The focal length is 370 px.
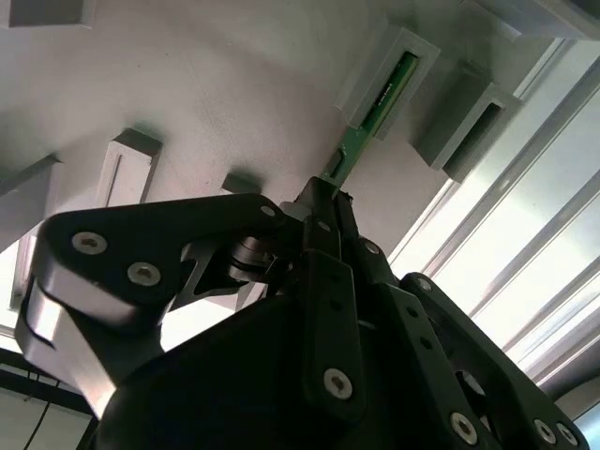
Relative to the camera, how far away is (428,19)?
13.6 cm

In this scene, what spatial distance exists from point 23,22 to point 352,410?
0.446 ft

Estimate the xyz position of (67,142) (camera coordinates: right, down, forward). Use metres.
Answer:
(-0.100, -0.034, 0.160)

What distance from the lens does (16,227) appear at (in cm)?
15.5

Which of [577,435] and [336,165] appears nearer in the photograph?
[577,435]

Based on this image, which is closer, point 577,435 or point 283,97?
point 577,435

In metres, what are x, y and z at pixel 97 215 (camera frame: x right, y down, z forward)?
(-0.044, -0.002, 0.080)

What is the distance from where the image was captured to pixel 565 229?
0.189 metres

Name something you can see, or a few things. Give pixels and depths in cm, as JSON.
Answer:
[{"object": "pale plate", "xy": [188, 76], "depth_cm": 14.6}]

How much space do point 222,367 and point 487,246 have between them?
0.172 meters

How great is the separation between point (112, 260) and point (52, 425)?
132.6 centimetres

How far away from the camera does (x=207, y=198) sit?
0.349 feet

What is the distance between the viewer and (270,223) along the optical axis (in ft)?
0.366

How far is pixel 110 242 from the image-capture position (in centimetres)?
7.6

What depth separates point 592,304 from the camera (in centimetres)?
21.4

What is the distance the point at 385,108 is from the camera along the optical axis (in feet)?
0.420

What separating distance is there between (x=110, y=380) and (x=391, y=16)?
0.142 metres

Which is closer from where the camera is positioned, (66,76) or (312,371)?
(312,371)
